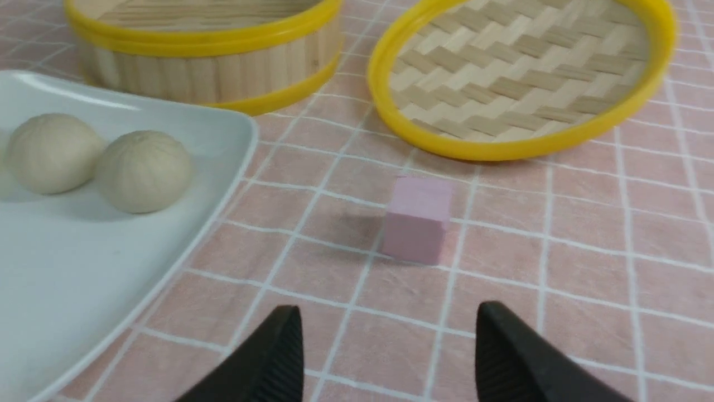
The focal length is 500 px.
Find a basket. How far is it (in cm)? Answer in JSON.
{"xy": [206, 61], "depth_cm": 36.0}
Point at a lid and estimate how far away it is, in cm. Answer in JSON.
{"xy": [519, 148], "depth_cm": 33.8}
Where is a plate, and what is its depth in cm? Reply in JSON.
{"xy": [56, 291], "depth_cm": 26.5}
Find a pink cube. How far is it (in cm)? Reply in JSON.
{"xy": [418, 217], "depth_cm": 26.9}
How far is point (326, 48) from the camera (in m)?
0.42
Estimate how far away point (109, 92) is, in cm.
37.1
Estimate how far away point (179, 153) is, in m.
0.30
